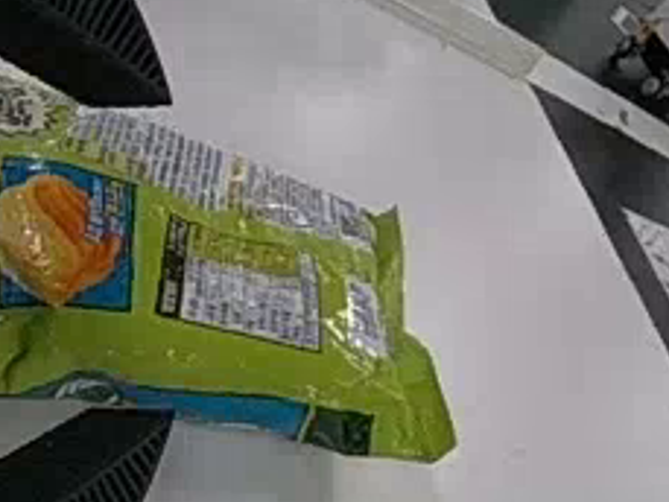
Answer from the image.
**Question:** I want the depth gap: how far behind the surface at (223, 182) is the surface at (664, 97) in centimetres? Number only.
**Answer:** 394.0

**Question:** Ranking the surface at (448, 202) and the surface at (343, 299) by distance from the camera, which comes out farther?
**Answer:** surface at (448, 202)

**Question:** Of the surface at (661, 316) and the surface at (369, 156), is the latter farther from the camera?
**Answer:** No.

**Question:** Find the depth of the surface at (445, 296). I need it in centimetres. Number only.
**Answer:** 40.9

**Question:** Could you tell me how far apart the surface at (343, 299) and the surface at (664, 97) really are in centimetres? Number only.
**Answer:** 470.4

